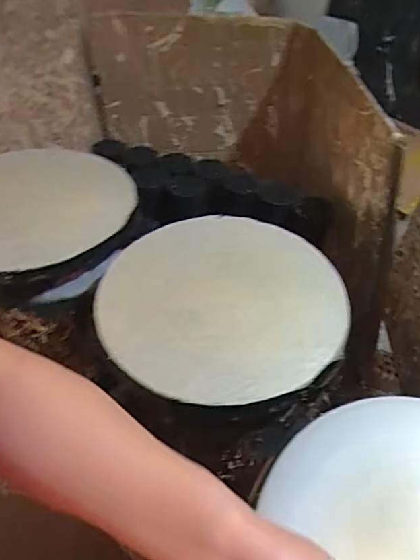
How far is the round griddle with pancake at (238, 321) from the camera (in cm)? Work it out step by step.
Edges: (92, 311), (351, 311)
Physical span ≈ 40.4 cm
Apparent span = 351 - 92 = 259 px
Focal length ≈ 460 px
Depth = focal length × physical span / apparent span = 460 × 40.4 / 259 = 71.8 cm
